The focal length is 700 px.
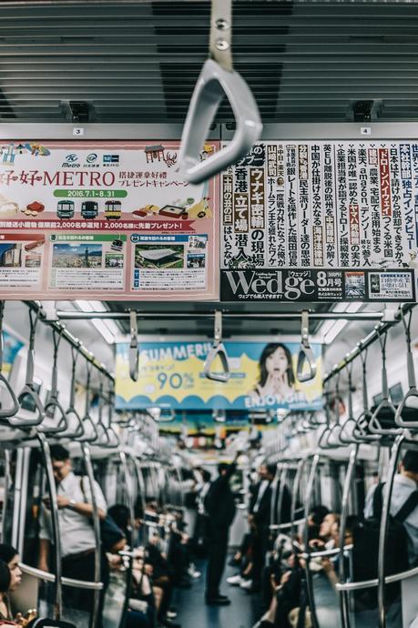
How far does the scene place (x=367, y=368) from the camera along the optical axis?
25.7ft

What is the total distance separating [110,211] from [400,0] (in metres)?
1.33

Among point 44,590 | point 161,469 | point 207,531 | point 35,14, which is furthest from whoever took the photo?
point 161,469

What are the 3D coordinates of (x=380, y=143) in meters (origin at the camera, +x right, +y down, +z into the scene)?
(0.73, -0.73, 3.00)

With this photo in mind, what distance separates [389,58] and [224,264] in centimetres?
102

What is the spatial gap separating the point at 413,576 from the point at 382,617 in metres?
1.21

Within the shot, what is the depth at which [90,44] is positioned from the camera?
2.61 metres

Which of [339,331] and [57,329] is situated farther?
[339,331]

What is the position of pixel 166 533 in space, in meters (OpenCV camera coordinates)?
(-0.78, 3.99, 12.77)

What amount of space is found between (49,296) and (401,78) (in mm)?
1660

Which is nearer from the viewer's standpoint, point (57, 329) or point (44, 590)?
point (57, 329)

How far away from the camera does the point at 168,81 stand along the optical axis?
2850mm

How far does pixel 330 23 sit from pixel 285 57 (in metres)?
0.25

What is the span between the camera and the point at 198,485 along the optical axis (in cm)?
2339

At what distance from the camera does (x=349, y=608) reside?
624 cm

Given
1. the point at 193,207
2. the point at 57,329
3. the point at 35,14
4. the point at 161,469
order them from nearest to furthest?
the point at 35,14 < the point at 193,207 < the point at 57,329 < the point at 161,469

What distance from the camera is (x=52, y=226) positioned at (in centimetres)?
287

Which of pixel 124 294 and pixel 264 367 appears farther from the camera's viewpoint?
pixel 264 367

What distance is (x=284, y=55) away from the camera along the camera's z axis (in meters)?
2.68

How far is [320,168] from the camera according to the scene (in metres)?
2.98

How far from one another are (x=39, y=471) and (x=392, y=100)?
15.7 feet

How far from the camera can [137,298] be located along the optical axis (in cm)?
280

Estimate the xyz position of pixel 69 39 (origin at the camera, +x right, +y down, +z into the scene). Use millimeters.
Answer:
(-516, -1017, 2604)
